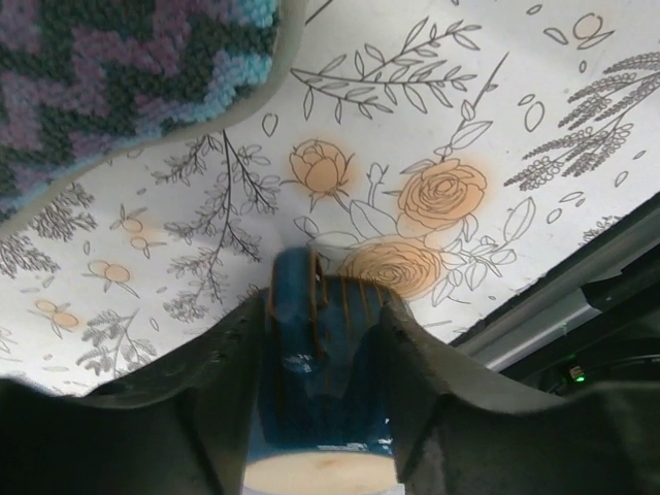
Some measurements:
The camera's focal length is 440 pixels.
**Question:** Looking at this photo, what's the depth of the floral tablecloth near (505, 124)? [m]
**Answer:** Depth: 0.120 m.

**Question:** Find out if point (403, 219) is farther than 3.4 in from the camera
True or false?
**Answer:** true

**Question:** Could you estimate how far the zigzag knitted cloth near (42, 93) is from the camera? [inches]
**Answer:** Looks like 3.6 in.

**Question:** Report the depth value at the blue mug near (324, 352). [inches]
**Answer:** Close to 5.5 in.

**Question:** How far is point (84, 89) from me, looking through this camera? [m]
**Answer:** Roughly 0.091 m from the viewpoint.

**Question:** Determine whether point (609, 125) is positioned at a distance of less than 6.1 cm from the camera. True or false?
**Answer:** false

